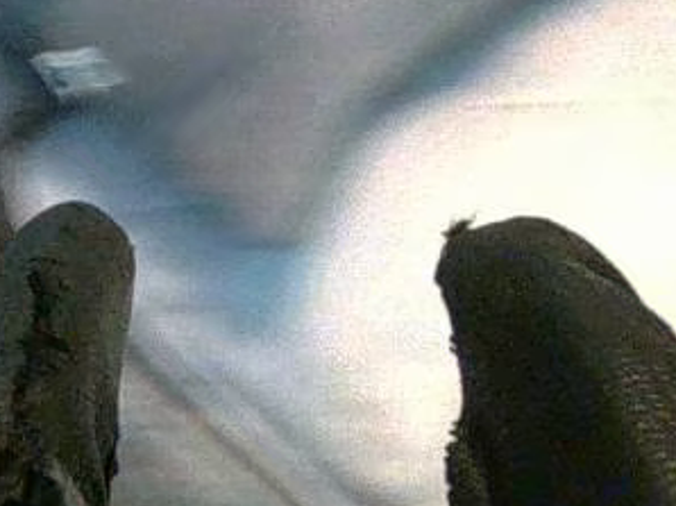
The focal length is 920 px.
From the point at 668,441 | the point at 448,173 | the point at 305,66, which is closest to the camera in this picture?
the point at 668,441

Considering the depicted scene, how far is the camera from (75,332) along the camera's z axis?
7.5cm

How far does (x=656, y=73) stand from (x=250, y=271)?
241mm

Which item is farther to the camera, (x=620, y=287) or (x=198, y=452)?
(x=198, y=452)

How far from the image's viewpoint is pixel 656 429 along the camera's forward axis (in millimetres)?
68

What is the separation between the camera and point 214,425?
43.5cm

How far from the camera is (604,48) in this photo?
0.51 m

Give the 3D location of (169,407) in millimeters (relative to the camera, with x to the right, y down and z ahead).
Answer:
(-84, 76, 452)

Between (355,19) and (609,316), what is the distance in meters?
0.31

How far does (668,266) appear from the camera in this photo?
390mm

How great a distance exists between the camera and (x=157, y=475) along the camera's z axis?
48.8 centimetres

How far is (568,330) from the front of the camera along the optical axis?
0.08 meters

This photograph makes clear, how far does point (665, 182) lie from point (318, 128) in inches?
6.50

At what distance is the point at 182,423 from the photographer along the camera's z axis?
44.9cm

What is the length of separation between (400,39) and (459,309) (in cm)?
30.8

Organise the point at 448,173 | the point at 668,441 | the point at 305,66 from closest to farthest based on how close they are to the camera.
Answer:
1. the point at 668,441
2. the point at 305,66
3. the point at 448,173

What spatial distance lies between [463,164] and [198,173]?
12.5 cm

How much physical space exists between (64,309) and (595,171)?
0.38 metres

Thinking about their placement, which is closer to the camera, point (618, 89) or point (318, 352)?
point (318, 352)

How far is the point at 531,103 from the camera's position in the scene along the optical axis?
0.47m

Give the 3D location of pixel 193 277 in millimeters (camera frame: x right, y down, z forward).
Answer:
(-66, 11, 414)

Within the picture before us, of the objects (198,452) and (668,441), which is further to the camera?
(198,452)

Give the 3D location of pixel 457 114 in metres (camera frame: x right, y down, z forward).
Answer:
(0.058, -0.069, 0.457)
